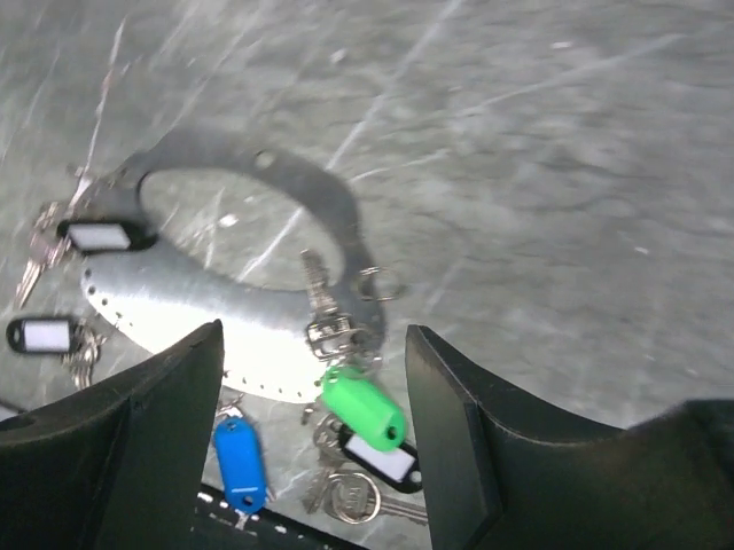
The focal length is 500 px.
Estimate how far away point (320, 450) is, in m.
0.24
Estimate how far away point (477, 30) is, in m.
0.22
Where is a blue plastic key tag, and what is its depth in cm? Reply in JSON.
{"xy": [235, 438], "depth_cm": 24.5}
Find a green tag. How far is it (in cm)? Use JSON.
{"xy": [354, 398], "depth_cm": 22.2}
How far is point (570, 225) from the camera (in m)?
0.22
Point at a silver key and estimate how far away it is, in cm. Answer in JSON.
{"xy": [357, 503], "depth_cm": 24.0}
